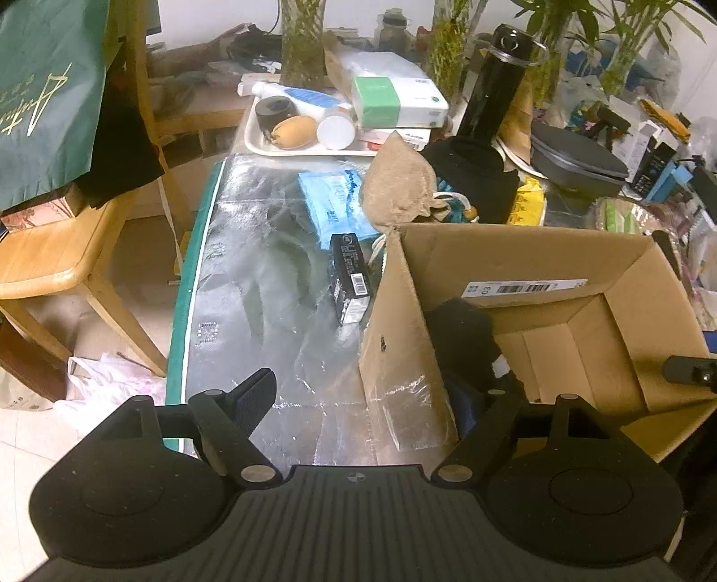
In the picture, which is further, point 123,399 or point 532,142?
point 123,399

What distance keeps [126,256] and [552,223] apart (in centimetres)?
113.3

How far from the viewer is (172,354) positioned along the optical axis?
28.6 cm

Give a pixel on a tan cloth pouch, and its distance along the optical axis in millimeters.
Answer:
(399, 184), 314 millimeters

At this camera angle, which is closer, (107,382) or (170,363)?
(170,363)

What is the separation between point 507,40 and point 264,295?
46.3 centimetres

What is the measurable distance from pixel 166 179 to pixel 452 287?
72.1cm

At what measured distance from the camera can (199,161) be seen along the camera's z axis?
76.9 centimetres

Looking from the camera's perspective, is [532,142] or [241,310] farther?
[532,142]

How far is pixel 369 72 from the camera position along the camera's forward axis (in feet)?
1.52

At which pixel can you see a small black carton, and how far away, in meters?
(352, 278), 0.291 meters

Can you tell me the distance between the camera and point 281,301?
32.9 cm

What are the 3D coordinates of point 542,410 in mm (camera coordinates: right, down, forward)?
(58, 35, 87)

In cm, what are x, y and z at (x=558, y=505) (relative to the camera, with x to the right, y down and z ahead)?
(3.8, 3.9, 4.4)

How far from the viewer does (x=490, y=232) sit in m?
0.18

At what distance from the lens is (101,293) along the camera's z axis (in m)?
0.41

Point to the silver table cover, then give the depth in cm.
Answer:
(260, 278), 34.0 cm

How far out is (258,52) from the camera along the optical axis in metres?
0.62

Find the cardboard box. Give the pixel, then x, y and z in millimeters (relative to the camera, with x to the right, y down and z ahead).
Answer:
[516, 264], at (111, -23, 210)

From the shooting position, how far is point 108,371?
0.62 m

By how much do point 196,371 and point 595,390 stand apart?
1.357 feet
